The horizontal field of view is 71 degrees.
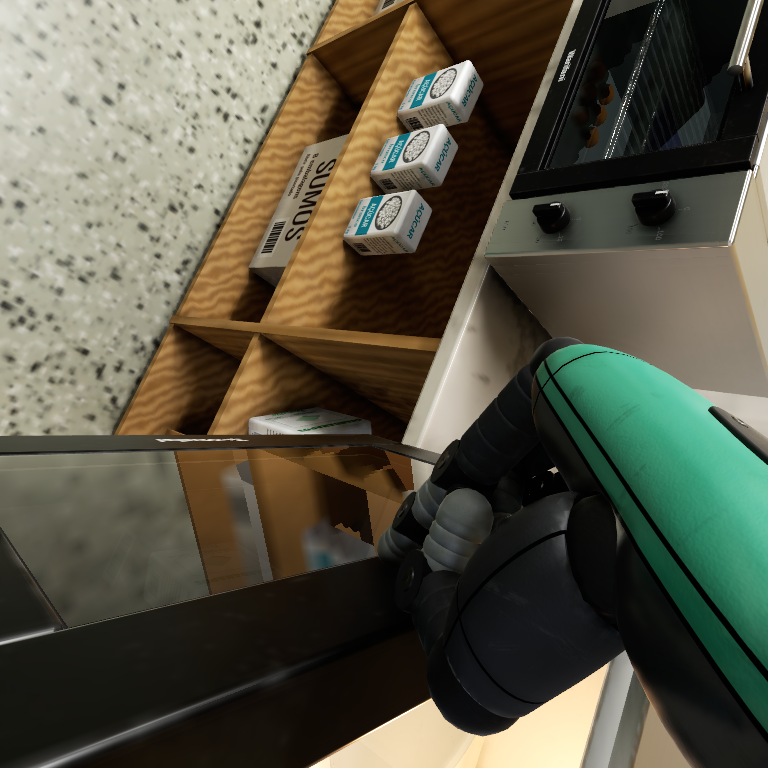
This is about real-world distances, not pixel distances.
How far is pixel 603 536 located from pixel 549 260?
51.2 cm

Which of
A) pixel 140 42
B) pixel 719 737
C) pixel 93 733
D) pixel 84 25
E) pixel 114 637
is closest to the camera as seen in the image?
pixel 719 737

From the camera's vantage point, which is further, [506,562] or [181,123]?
[181,123]

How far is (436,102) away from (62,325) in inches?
34.86

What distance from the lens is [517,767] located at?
64.1 centimetres

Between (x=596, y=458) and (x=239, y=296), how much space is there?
128.1cm

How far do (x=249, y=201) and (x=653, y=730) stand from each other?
125.2cm

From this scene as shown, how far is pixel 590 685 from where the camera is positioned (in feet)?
2.06

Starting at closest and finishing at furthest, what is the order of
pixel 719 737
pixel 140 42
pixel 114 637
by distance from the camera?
1. pixel 719 737
2. pixel 114 637
3. pixel 140 42

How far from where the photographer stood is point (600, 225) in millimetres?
521

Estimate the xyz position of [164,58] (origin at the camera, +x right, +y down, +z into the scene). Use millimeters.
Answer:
(-491, -728, 1205)

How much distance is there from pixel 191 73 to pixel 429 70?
1.817 ft

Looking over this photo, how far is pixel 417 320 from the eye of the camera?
1.24 meters

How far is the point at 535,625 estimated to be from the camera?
9.3 centimetres

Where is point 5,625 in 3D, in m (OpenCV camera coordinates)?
(-0.086, 0.055, 0.122)

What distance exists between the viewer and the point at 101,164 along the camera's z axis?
114.3 centimetres

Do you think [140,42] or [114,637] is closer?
[114,637]

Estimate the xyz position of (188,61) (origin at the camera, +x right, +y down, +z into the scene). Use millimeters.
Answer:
(-451, -744, 1242)

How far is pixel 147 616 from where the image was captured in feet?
0.44

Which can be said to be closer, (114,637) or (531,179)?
(114,637)

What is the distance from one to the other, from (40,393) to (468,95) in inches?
41.33

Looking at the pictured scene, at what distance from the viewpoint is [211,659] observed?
0.12m

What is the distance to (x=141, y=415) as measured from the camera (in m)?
1.17
